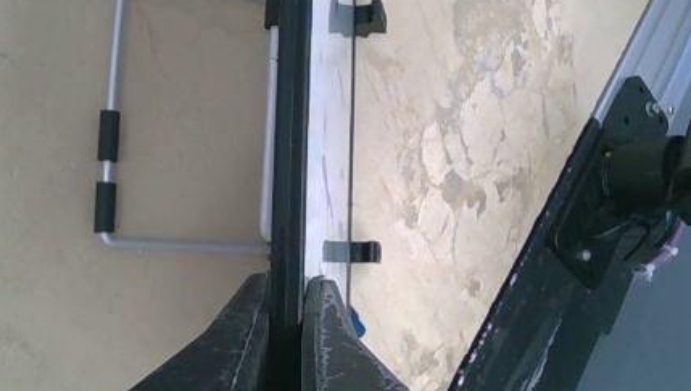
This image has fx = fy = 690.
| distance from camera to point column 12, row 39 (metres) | 0.331 |
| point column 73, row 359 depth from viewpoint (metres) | 0.344 |
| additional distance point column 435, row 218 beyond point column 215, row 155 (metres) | 0.103 |
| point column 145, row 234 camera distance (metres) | 0.369 |
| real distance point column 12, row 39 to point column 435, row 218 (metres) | 0.296 |
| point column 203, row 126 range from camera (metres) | 0.391 |
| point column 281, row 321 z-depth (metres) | 0.117 |
